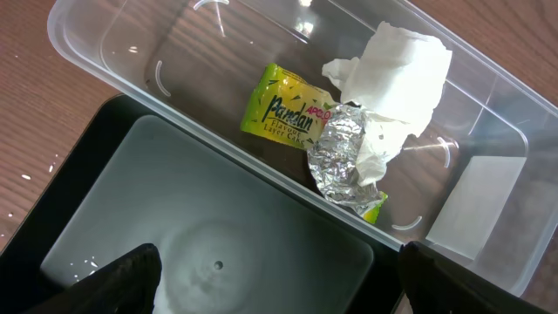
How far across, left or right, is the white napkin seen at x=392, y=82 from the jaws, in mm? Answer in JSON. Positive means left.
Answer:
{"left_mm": -80}
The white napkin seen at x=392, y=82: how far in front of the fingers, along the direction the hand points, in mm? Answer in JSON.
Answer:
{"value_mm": 133}
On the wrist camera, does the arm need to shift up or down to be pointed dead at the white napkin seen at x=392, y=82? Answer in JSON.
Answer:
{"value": "up"}
